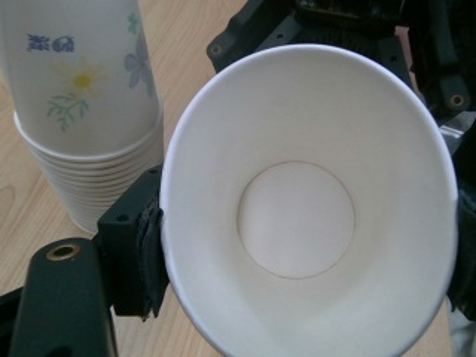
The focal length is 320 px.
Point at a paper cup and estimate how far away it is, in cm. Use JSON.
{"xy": [302, 207], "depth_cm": 12.7}
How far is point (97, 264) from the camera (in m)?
0.06
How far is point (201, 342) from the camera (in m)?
0.21
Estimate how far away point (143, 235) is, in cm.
7.0
